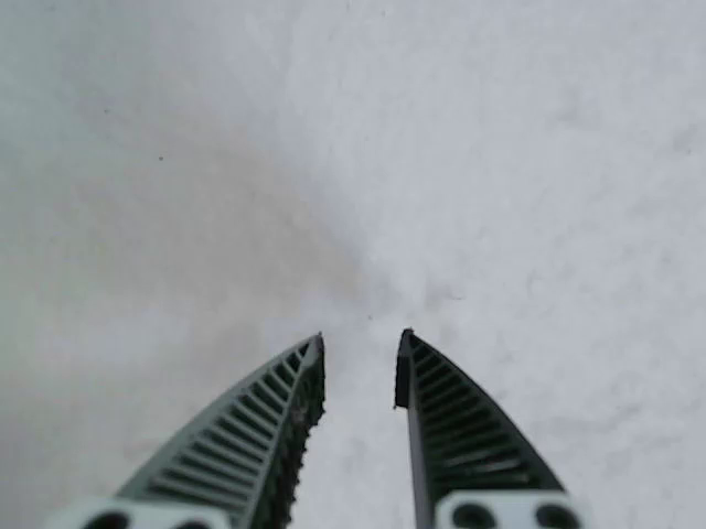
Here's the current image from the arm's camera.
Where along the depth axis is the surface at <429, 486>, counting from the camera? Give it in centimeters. 8.0 centimeters
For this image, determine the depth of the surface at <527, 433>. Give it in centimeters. 14.8 centimeters
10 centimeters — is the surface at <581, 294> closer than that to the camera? no
